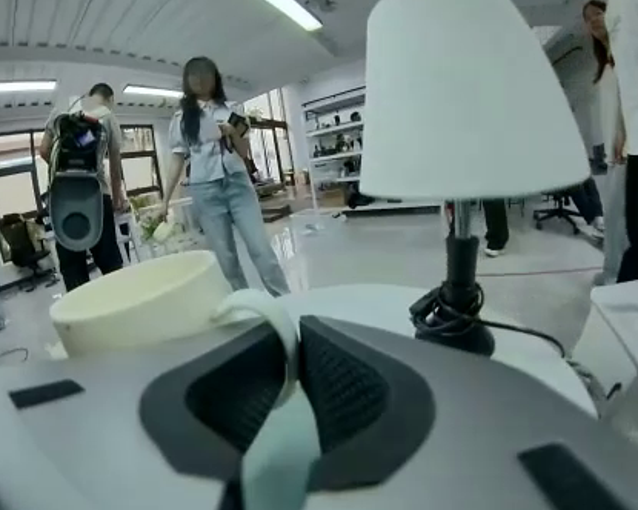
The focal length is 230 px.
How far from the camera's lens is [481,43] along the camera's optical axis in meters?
0.097

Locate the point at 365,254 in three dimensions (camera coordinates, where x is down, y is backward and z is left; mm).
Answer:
(-1, -2219, -435)

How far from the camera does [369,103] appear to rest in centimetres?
16.2

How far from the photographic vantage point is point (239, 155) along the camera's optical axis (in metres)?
1.147

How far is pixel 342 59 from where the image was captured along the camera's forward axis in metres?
3.027

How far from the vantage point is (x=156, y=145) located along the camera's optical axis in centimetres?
369.6

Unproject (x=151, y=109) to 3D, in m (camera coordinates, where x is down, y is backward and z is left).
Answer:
(-2.815, -3.339, 3.388)

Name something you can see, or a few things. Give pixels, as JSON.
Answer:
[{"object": "cup", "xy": [143, 301]}]

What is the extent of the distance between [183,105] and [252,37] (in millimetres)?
2408

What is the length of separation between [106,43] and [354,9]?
315.6cm

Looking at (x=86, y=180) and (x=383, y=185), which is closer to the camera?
(x=383, y=185)

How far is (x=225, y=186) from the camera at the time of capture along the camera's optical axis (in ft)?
3.715

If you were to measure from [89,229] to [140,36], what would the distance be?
2.569 m

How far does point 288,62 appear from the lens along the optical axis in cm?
307.0

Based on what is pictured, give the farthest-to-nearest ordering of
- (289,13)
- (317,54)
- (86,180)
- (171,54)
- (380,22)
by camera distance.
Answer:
(317,54) → (171,54) → (289,13) → (86,180) → (380,22)

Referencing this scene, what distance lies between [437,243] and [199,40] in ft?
12.223

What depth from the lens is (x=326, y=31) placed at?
2.349 m

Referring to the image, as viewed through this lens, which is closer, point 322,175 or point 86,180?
point 86,180
